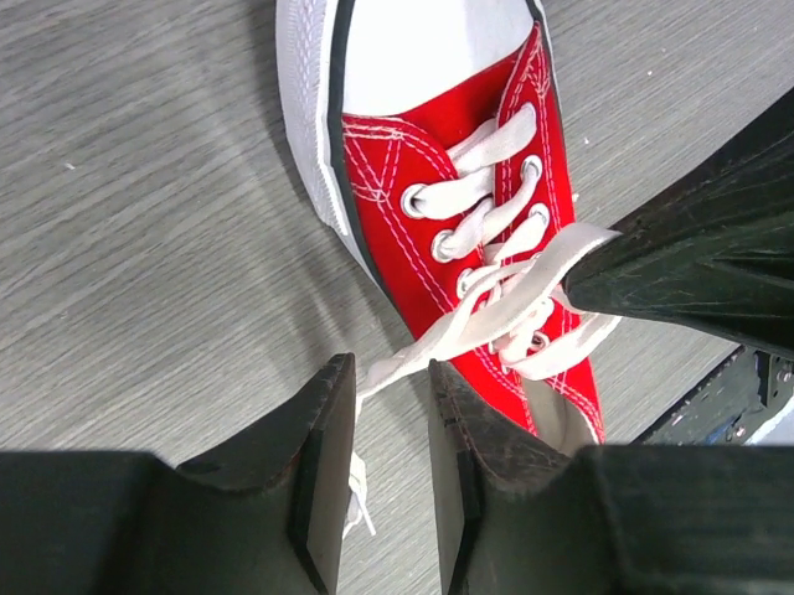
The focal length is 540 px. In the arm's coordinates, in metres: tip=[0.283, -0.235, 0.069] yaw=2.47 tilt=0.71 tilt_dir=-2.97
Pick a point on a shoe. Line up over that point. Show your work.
Shoe: pixel (418, 79)
Spot straight below the gripper: (312, 302)
Offset right in the picture ≈ 0.014 m
Offset up in the picture ≈ 0.074 m
Picture right, in the arm's axes = (cos(yaw), sin(yaw)) = (cos(2.47), sin(2.47)) = (-0.783, 0.622)
Picture up, in the arm's axes = (-sin(yaw), cos(yaw)) = (-0.622, -0.783)
Move = offset right * picture right + offset up * picture up = 0.014 * (-0.783, 0.622) + 0.074 * (-0.622, -0.783) = (-0.057, -0.049) m
Goal = tip + move = (0.283, -0.235) + (-0.057, -0.049) = (0.226, -0.284) m
Length of the move = sqrt((-0.057)^2 + (-0.049)^2) = 0.075 m
Lined up before the move (within 0.02 m)? 0.075 >= 0.02, so no
